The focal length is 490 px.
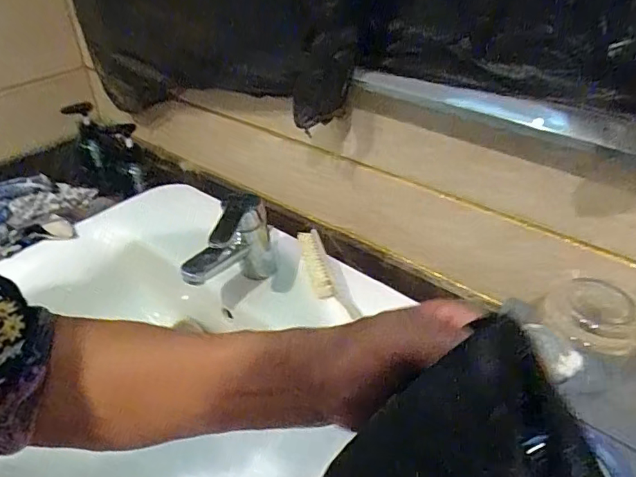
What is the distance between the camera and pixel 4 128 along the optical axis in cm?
88.7

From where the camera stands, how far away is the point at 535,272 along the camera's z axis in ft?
1.76

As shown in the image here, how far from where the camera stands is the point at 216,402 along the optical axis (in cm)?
26.7

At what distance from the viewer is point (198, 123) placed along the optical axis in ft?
2.55

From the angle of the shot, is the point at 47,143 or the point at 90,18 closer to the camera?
the point at 90,18

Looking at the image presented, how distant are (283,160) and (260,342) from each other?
18.90 inches

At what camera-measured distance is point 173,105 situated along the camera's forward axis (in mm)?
779

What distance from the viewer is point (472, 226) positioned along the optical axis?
0.55 metres

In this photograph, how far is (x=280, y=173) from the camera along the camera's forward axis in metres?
0.74

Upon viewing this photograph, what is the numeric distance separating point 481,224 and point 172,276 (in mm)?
393

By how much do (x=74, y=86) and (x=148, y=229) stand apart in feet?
1.23

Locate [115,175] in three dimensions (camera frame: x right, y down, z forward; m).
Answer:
(-0.375, -0.117, 0.897)

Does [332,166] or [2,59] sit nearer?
[332,166]

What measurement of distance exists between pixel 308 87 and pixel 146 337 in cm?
35.6

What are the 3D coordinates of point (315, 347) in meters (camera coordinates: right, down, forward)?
(-0.001, 0.056, 0.248)

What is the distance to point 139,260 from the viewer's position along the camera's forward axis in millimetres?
655

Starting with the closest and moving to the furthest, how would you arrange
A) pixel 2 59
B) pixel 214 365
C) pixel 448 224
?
1. pixel 214 365
2. pixel 448 224
3. pixel 2 59

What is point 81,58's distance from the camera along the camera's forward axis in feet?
2.81

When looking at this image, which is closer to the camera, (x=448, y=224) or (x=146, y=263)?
(x=448, y=224)

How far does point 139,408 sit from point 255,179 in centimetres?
54.2

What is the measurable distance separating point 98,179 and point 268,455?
638 millimetres

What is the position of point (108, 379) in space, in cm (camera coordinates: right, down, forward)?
(-12.3, 8.3, 28.6)

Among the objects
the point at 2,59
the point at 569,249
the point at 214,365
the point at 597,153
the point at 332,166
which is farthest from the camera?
the point at 2,59
